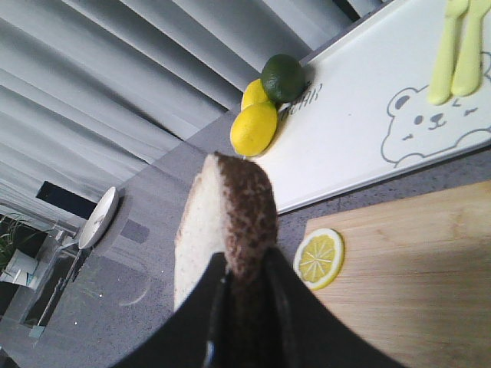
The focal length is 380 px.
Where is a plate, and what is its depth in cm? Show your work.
Pixel: (96, 225)
Endpoints: (82, 249), (116, 192)
Size in pixels = sqrt((116 - 82)^2 + (249 - 192)^2) = 66 px
Actual size: about 20.0 cm
Depth = focal length * actual size / size in pixels = 380 * 20.0 / 66 = 115.2 cm
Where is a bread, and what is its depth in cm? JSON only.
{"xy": [229, 216], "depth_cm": 11.2}
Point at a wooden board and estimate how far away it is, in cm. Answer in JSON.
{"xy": [411, 287], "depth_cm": 26.5}
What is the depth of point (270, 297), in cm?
9.9
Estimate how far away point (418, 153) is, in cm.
33.7
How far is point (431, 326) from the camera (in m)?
0.242
